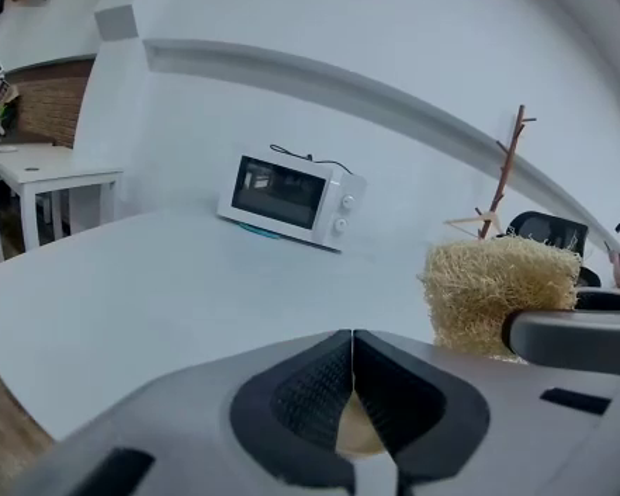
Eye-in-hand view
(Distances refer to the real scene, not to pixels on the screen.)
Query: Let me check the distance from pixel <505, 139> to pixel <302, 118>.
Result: 110 cm
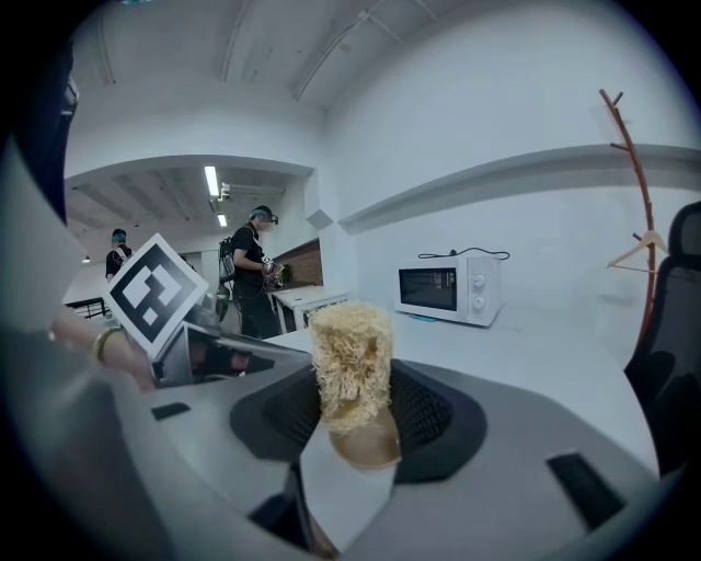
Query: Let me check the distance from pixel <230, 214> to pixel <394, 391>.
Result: 578 cm
